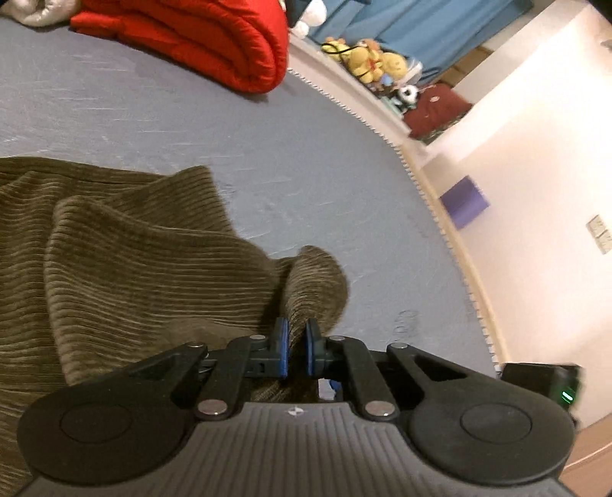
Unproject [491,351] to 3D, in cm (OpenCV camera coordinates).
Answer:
(64.6, 32.6, 75.5)

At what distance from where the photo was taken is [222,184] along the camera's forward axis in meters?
0.402

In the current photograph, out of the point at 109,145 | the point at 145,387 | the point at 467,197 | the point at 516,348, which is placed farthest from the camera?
the point at 467,197

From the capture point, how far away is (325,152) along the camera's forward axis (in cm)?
73.1

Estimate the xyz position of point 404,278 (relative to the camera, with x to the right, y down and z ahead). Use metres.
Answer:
(0.237, 0.052, 0.608)

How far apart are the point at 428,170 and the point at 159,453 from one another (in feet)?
5.870

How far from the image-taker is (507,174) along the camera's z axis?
1200 mm

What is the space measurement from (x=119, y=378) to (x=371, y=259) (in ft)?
1.746

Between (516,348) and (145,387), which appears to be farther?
(516,348)

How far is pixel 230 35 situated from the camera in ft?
1.571

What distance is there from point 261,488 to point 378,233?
2.105 ft

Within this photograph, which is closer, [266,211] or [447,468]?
[447,468]

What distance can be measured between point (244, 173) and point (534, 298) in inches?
52.03

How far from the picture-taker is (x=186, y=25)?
0.442 m

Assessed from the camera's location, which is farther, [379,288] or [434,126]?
[434,126]

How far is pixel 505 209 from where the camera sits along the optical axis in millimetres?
1183

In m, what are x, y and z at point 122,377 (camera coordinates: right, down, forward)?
(-0.050, 0.035, 0.064)

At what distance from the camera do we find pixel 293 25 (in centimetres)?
63.9

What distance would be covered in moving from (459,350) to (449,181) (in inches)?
46.56

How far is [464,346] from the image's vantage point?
2.084ft

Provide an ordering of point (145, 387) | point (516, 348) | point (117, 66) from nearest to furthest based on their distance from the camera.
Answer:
point (145, 387) < point (117, 66) < point (516, 348)

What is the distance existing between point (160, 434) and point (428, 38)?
7.566 feet

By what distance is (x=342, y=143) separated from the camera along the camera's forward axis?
2.878ft
